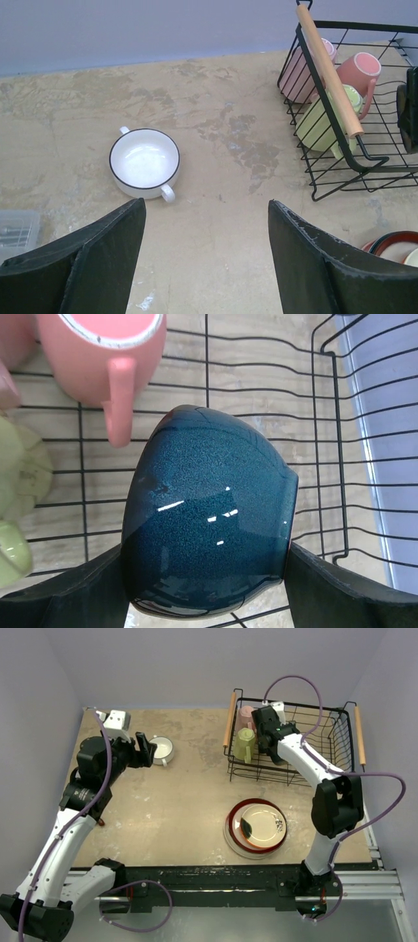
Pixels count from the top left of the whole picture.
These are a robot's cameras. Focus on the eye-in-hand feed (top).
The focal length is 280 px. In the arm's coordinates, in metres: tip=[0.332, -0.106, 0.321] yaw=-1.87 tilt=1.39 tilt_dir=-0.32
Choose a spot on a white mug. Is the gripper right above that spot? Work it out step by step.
White mug: at (144, 161)
Where the gripper would land: (181, 285)
Error right in the picture ≈ -0.077 m
Error up in the picture ≈ 0.186 m
Picture right, in the arm's axes = (cos(yaw), sin(yaw)) = (cos(-1.87), sin(-1.87)) = (-0.295, -0.956)
Picture up, in the arm's axes = (-sin(yaw), cos(yaw)) = (0.956, -0.295)
Move = error right × picture right + error up × picture up = -0.077 × (-0.295, -0.956) + 0.186 × (0.956, -0.295) = (0.201, 0.019) m
New position = tip + move = (0.332, -0.106) + (0.201, 0.019) = (0.533, -0.087) m
Distance to move = √(0.201² + 0.019²) = 0.202 m
Lined up (within 0.02 m)? 0.202 ≥ 0.02, so no
